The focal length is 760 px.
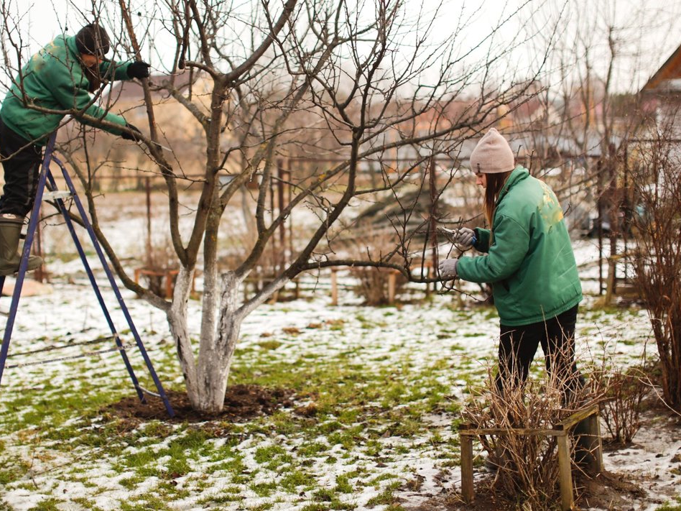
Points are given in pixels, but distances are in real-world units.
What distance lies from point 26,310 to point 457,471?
8013mm

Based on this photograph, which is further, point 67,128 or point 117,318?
point 117,318

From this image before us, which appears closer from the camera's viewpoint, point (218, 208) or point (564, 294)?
point (564, 294)

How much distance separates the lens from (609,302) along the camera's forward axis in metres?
9.29

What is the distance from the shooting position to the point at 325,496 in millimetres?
3755

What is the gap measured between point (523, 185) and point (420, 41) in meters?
0.92

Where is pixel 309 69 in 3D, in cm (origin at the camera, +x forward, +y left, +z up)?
(443, 18, 109)

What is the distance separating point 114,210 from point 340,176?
791 inches

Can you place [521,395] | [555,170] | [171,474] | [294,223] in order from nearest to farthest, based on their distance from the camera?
[521,395] < [171,474] < [555,170] < [294,223]

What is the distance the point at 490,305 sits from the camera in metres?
9.87

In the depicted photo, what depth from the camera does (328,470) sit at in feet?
13.7

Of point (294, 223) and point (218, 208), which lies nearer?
point (218, 208)

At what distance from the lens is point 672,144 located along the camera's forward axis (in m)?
4.55

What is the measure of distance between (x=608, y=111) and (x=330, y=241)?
281 inches

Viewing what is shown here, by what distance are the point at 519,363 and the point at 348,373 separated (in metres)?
3.06

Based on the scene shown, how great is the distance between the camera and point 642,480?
367 centimetres

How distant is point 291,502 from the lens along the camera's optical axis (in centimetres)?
371

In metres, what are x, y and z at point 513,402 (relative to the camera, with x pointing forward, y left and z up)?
(3.31, -0.75, -0.64)

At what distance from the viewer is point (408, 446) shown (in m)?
4.51

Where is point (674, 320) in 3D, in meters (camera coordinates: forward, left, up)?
(4.52, -1.97, -0.38)

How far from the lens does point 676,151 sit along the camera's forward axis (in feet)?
15.1

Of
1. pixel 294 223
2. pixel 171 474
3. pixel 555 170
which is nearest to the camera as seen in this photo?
pixel 171 474

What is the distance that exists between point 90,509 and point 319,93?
256cm
